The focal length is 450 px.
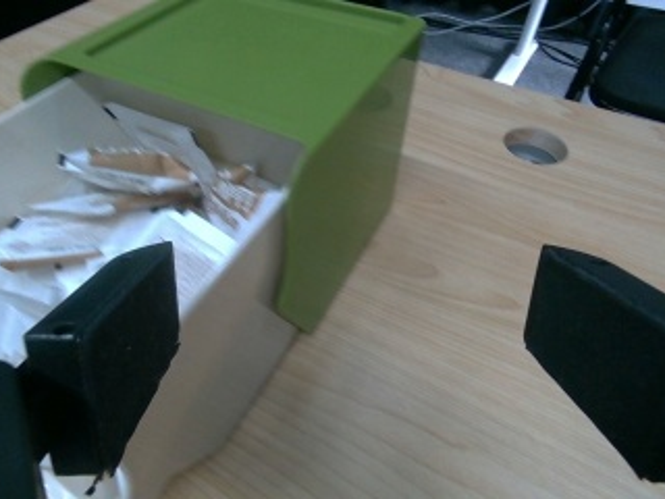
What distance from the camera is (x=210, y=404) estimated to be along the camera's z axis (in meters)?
0.178

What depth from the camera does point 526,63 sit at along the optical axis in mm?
1658

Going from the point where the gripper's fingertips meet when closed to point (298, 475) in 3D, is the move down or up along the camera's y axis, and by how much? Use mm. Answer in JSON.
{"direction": "down", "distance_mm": 97}

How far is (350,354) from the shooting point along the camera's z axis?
0.807 ft

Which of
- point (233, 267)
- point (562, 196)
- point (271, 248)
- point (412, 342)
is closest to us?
point (233, 267)

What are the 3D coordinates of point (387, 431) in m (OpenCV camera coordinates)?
(0.026, 0.088, 0.220)

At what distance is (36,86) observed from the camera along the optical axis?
0.637 ft

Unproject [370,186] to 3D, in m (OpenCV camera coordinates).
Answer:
(0.021, -0.035, 0.249)

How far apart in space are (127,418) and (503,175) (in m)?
0.332

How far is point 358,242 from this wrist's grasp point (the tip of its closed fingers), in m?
0.159

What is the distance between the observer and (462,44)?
70.22 inches

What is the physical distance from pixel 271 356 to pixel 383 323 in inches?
2.81

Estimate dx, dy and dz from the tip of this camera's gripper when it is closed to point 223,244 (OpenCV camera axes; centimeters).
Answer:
(-4.4, -0.8, 5.8)

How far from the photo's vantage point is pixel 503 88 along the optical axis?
43.2cm

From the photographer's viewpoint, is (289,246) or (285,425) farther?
(285,425)

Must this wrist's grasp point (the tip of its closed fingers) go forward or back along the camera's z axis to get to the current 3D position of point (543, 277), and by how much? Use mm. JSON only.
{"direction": "back", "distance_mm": 23}

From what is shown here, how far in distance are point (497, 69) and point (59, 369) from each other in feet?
6.064

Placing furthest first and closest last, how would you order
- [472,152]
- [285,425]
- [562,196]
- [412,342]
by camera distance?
[472,152] > [562,196] > [412,342] > [285,425]

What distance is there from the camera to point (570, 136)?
1.258ft

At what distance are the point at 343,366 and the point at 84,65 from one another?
7.49 inches

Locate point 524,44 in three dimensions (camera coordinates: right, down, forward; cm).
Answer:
(67.8, -72.5, 163.1)

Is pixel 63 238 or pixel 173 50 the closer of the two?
pixel 63 238

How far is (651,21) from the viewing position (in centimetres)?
93.4

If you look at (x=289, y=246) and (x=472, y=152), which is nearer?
(x=289, y=246)

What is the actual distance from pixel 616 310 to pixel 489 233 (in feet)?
0.799

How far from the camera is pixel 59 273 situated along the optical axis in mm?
171

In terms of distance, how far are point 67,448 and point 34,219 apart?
169mm
